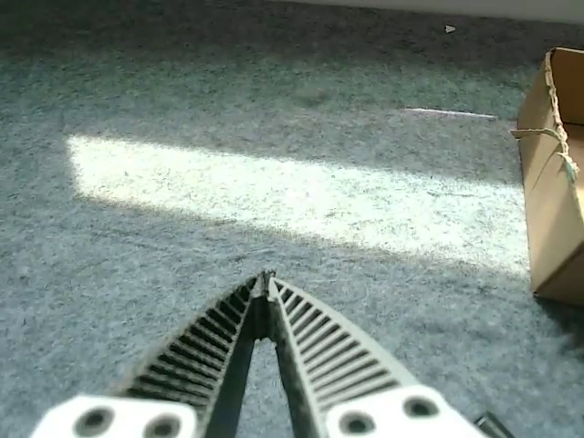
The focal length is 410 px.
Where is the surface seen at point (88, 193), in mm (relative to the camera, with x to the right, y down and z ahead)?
(-126, -16, 256)

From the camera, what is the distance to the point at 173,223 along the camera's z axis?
241 mm

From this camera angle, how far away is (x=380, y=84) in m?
0.326

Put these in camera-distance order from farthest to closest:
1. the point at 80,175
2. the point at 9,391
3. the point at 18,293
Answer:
the point at 80,175 > the point at 18,293 > the point at 9,391

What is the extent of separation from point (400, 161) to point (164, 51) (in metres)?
0.227

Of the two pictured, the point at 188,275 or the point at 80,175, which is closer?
the point at 188,275

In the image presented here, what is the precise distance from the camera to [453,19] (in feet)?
1.278

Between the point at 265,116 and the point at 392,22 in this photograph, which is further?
the point at 392,22

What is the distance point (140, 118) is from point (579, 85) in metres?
0.300

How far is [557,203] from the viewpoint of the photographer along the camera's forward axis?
0.665ft

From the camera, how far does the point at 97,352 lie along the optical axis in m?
0.194

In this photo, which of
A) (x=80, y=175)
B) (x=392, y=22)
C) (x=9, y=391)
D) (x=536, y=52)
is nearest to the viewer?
(x=9, y=391)

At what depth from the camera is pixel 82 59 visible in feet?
1.147

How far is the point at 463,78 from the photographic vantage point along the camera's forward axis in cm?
33.1

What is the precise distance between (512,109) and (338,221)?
0.566ft

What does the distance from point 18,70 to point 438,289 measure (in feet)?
1.196

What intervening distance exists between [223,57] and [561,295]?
29.8 centimetres

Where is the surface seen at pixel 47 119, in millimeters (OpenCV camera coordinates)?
(-178, -73, 301)

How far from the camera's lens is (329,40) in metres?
0.368

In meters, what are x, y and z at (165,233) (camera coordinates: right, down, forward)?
(-0.073, 0.008, 0.237)

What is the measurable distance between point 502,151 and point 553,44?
6.43 inches

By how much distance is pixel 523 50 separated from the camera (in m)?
0.356
